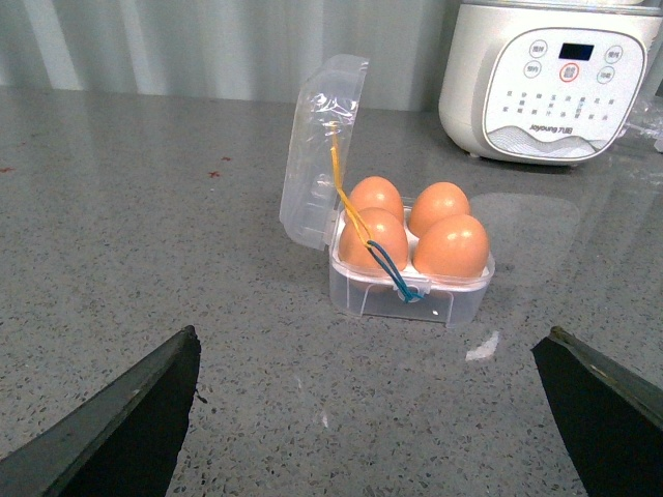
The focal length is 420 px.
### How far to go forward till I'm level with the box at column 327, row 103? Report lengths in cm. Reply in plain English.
For the fingertips to be even with the box at column 327, row 103, the arm must advance 12.5 cm.

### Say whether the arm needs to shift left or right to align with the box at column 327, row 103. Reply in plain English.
Compared with the jaws, the box at column 327, row 103 is off to the left.

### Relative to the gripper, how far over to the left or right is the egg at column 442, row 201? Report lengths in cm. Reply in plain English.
Lining my fingers up with the egg at column 442, row 201 takes a sideways move of 6.4 cm right.

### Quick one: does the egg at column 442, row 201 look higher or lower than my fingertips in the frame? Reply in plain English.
In the frame, the egg at column 442, row 201 appears higher than the fingertips.

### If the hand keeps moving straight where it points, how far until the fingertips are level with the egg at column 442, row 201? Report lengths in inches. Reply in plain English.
Along the tool axis, the egg at column 442, row 201 sits beyond the tool tip by 6.8 in.

